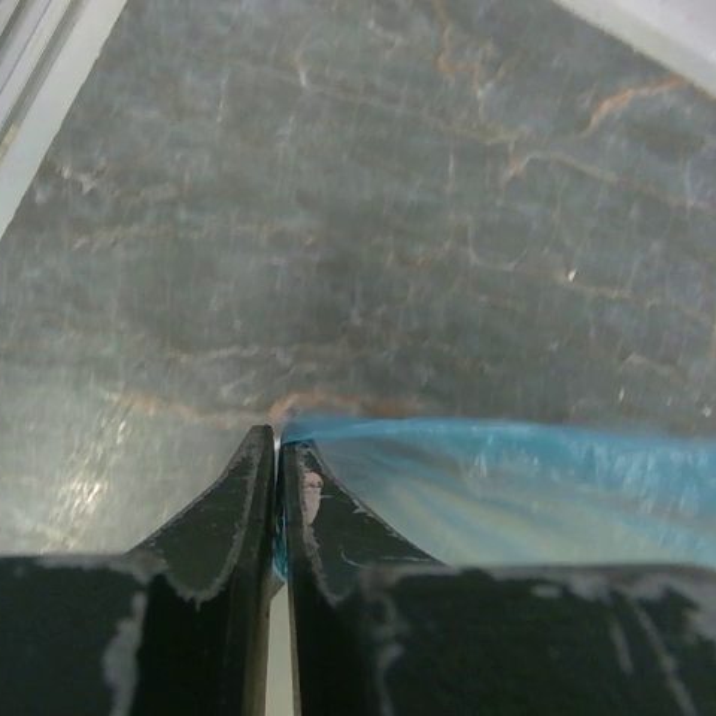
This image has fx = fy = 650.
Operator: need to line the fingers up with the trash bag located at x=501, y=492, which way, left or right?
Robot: right
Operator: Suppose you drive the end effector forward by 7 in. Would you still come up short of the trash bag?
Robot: No.
